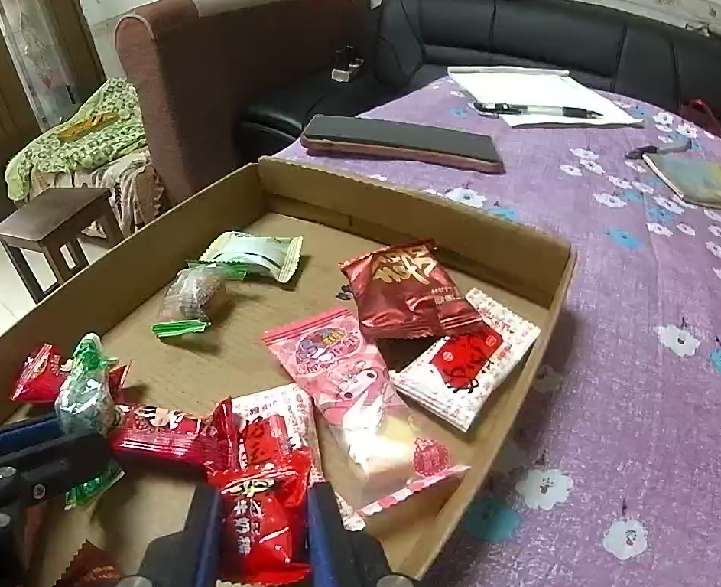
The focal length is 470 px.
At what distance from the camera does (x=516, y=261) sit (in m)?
0.23

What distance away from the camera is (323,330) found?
20.0 centimetres

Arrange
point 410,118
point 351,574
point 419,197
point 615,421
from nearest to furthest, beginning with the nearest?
point 351,574 < point 615,421 < point 419,197 < point 410,118

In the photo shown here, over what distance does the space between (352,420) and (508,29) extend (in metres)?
1.45

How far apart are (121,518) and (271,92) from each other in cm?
141.6

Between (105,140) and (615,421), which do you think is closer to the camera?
(615,421)

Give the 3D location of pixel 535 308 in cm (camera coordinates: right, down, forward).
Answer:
(9.0, 0.5, 23.0)

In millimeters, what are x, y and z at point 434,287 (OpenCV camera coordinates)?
(33, -3, 207)

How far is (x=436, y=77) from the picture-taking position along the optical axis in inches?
54.85

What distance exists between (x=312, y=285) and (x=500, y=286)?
9.9 cm

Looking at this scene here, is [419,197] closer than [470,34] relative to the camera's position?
Yes

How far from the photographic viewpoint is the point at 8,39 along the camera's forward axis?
203.0cm

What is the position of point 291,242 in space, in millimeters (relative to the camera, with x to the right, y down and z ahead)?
(-38, -29, 262)

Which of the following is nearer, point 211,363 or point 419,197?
point 211,363

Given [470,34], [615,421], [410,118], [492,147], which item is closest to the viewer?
[615,421]

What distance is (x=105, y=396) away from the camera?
152 millimetres

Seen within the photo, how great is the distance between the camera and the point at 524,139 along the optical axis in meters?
0.41

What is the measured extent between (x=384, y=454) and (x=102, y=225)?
4.199 ft

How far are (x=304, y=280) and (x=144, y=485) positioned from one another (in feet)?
0.44

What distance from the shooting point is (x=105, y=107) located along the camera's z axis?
211.6 cm

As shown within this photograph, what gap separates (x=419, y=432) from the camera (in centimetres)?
15.6

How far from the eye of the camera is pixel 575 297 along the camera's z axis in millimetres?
238

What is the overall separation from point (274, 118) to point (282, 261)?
1.12m
